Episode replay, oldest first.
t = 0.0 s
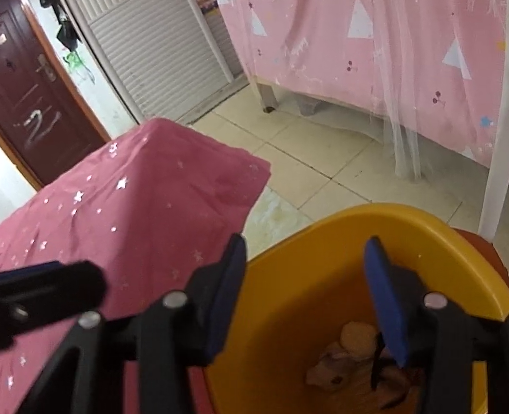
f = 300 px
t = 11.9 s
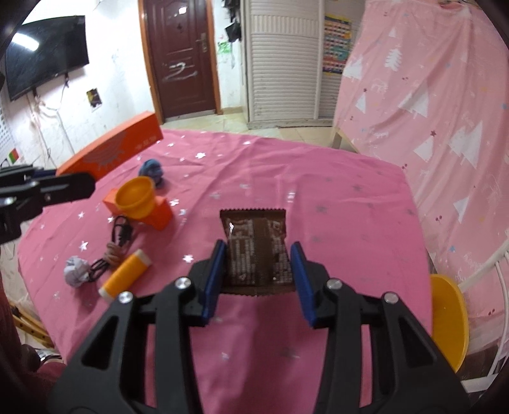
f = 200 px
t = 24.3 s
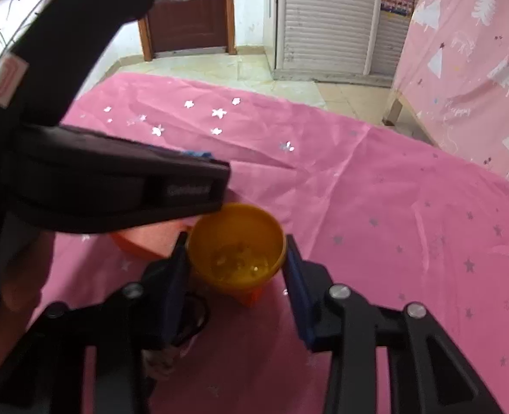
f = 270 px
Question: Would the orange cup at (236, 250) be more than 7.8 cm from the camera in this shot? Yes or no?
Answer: yes

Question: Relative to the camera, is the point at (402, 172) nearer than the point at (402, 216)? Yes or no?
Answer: no

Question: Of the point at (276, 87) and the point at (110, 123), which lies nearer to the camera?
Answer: point at (110, 123)

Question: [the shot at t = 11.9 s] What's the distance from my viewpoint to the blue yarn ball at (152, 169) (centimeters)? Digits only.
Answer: 20.9

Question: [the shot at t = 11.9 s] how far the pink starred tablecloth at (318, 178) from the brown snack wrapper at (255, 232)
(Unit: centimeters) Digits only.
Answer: 14.0

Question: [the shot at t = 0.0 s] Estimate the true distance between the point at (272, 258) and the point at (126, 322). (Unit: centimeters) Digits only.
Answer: 19.6

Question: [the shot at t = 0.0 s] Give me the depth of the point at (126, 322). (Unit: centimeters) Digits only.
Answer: 8.0

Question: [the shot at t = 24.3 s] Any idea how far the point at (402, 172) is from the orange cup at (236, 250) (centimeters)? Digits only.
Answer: 16.6

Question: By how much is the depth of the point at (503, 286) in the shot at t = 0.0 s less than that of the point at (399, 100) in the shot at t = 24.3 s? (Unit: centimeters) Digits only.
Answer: 117.5

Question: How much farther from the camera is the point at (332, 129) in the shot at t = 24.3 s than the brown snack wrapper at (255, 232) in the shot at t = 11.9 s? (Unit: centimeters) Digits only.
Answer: 11.3

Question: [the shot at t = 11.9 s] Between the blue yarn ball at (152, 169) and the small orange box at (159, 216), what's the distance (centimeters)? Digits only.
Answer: 7.2

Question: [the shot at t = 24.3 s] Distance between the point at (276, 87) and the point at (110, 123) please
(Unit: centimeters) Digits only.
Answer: 174.2

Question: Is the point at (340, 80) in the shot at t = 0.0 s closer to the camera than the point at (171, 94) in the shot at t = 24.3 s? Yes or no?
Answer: no

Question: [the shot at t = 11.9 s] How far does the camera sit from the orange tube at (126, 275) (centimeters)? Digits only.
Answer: 12.6

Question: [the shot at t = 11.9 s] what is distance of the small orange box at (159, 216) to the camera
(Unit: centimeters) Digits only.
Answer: 17.1

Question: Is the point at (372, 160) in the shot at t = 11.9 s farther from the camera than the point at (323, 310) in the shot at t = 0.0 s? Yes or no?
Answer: no

